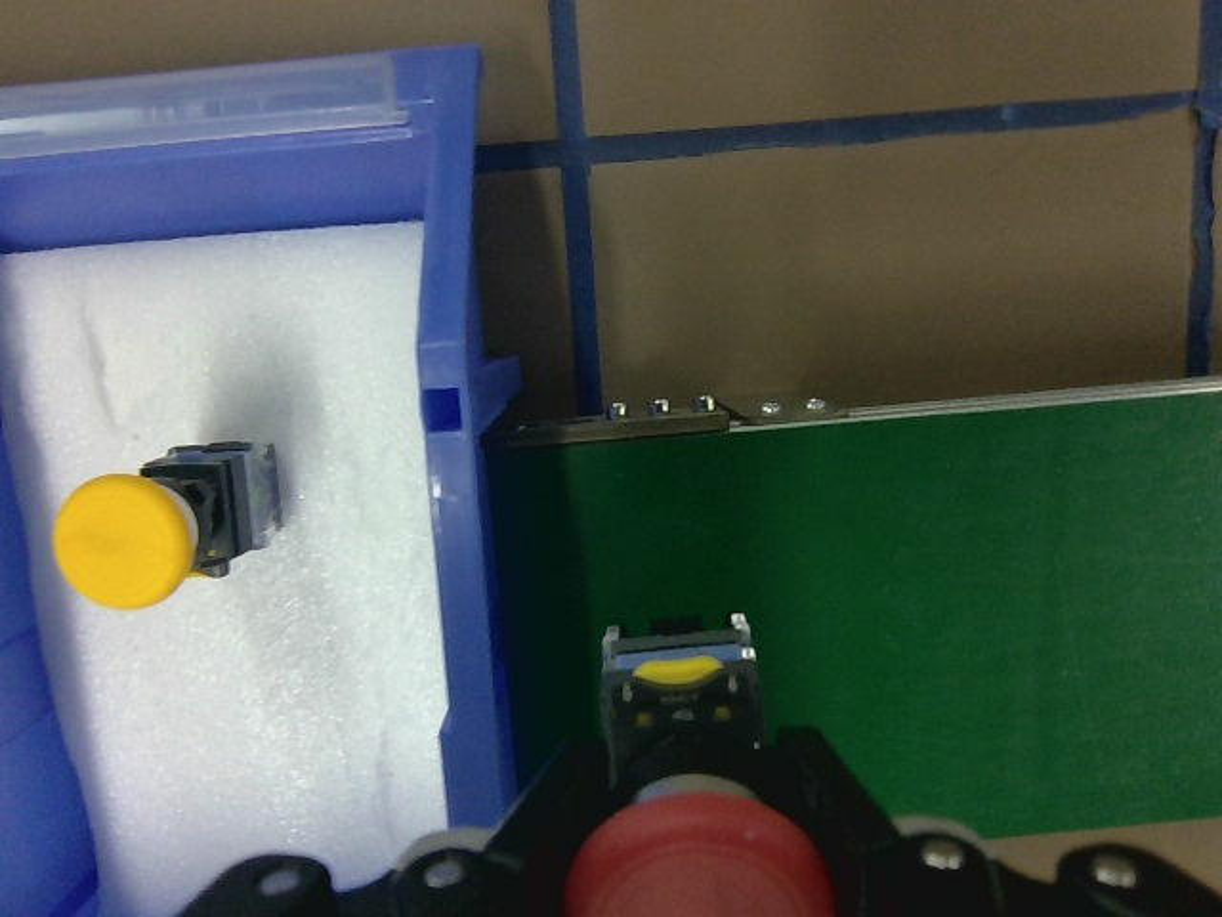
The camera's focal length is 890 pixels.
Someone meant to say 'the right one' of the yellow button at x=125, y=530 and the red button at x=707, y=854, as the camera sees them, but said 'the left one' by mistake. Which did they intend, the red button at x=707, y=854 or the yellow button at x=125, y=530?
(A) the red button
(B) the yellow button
(A)
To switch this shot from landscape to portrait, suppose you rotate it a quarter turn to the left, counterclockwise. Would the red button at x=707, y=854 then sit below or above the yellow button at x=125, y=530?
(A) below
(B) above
(B)
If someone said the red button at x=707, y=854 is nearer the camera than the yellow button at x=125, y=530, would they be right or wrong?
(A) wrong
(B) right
(B)
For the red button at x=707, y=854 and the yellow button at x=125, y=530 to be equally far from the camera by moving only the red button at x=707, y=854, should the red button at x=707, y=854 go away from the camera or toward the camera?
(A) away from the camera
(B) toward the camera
(A)
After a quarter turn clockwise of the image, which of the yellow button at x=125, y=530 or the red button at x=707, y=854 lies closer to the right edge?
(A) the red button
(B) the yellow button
(B)
